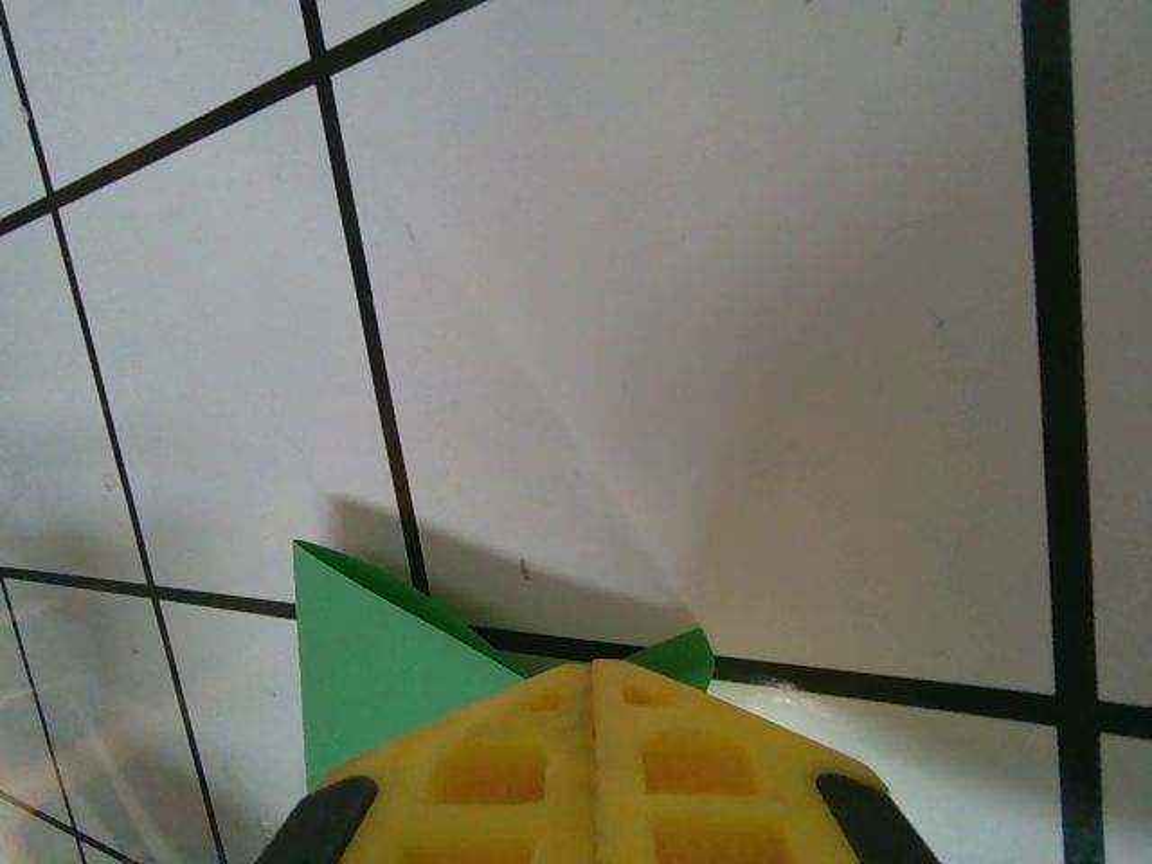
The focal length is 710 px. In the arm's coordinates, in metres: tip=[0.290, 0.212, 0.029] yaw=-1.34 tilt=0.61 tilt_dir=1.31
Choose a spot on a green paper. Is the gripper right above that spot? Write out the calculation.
Green paper: pixel (681, 657)
Going straight down, the gripper lands at: (652, 645)
Gap right in the image ≈ 0.005 m
Gap up in the image ≈ 0.000 m
Image right, in the arm's axes = (cos(yaw), sin(yaw)) = (cos(-1.34), sin(-1.34)) = (0.229, -0.973)
Image up, in the arm's axes = (-sin(yaw), cos(yaw)) = (0.973, 0.229)
Move = gap right * image right + gap up * image up = 0.005 * (0.229, -0.973) + 0.000 * (0.973, 0.229) = (0.001, -0.005) m
Goal = tip + move = (0.290, 0.212) + (0.001, -0.005) = (0.291, 0.207) m
Length of the move = sqrt(0.001^2 + (-0.005)^2) = 0.005 m
Lined up (within 0.02 m)? 0.005 < 0.02, so yes
